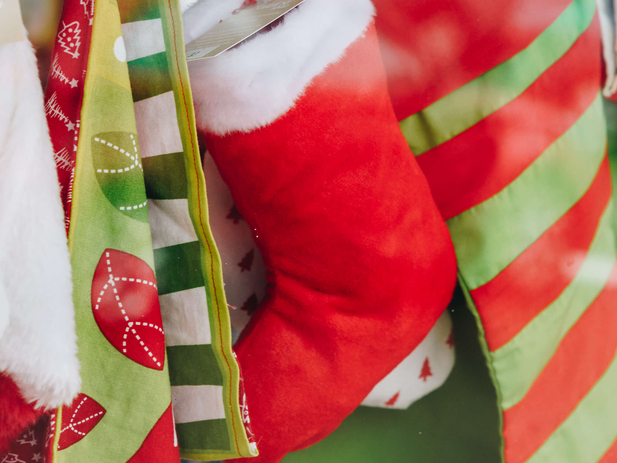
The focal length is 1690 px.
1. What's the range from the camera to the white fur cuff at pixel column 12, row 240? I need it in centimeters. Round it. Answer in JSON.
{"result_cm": 77}
